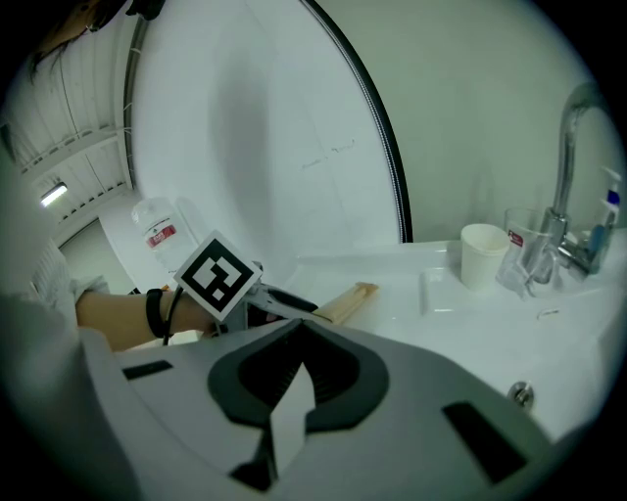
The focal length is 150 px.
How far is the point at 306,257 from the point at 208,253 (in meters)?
0.25

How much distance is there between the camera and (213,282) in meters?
0.12

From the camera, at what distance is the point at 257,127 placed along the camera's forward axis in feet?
0.86

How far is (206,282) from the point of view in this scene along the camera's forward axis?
0.376 feet

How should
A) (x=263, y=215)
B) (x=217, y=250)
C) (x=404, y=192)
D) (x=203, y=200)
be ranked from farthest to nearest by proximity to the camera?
(x=203, y=200) → (x=263, y=215) → (x=404, y=192) → (x=217, y=250)

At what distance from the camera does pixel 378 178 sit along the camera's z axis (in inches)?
8.52

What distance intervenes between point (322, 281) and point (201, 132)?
0.59 metres

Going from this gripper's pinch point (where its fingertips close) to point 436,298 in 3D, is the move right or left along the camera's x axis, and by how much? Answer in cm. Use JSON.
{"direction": "right", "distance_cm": 18.8}

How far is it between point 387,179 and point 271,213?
283mm

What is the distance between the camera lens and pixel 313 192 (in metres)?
0.29

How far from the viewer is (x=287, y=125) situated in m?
0.23

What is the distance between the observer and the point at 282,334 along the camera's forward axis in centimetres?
8.5

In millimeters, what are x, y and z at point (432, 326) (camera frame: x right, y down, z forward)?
(159, 101, 150)

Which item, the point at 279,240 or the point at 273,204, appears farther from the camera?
the point at 279,240

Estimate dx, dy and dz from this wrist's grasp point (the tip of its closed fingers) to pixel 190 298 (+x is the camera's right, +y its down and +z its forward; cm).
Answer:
(-12.2, -0.1, 2.1)

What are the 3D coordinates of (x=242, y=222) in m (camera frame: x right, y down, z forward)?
(-0.230, -0.091, 0.463)

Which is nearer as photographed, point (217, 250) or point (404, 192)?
point (217, 250)

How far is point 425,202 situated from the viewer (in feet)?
0.98

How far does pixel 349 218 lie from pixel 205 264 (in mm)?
249

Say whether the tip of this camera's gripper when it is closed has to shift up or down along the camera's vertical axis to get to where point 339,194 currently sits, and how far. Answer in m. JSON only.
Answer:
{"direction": "up", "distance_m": 0.158}

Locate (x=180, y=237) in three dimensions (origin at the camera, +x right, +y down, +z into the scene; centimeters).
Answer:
(-76.6, -7.4, 69.9)

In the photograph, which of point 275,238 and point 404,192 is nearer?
point 404,192

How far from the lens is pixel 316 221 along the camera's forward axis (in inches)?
12.79

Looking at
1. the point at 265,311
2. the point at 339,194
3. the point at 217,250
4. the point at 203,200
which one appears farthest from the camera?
the point at 203,200

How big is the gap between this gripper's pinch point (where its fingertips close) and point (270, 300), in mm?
69

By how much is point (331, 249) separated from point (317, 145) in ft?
0.72

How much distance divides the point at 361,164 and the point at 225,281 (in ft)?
0.83
